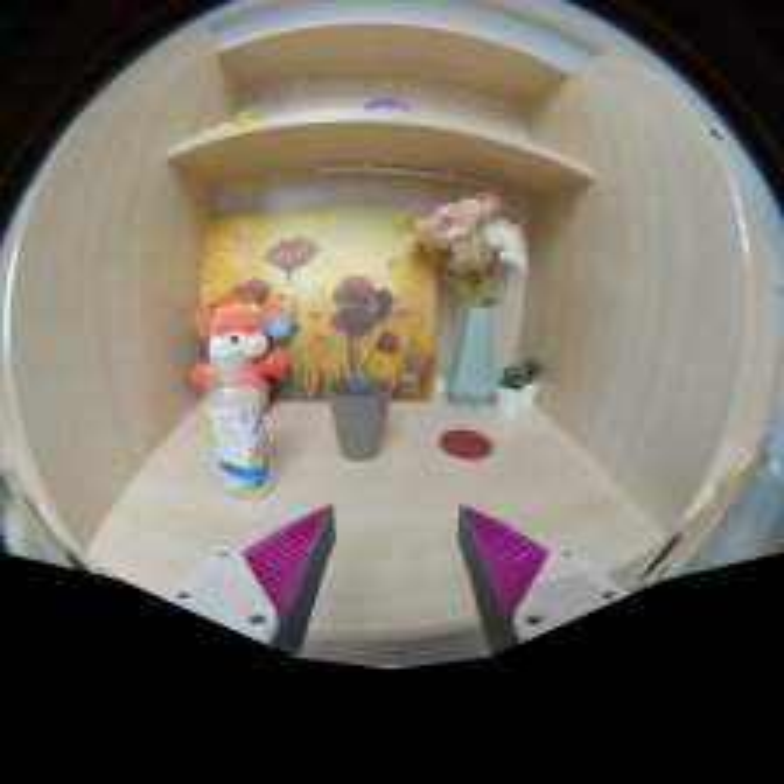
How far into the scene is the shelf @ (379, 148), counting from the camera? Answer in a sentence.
The shelf lies at roughly 426 millimetres from the camera.
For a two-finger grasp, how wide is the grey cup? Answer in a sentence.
The grey cup is roughly 70 millimetres across.
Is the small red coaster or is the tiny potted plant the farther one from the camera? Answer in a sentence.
Of the small red coaster and the tiny potted plant, the one sitting further away is the tiny potted plant.
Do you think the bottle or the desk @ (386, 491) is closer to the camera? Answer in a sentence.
Of the bottle and the desk, the lower depth value goes to the bottle.
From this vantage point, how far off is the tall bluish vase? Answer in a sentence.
The range from the camera to the tall bluish vase is 560 millimetres.
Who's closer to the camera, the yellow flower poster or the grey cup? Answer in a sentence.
Looking at the yellow flower poster and the grey cup, what sits nearer the lens is the grey cup.
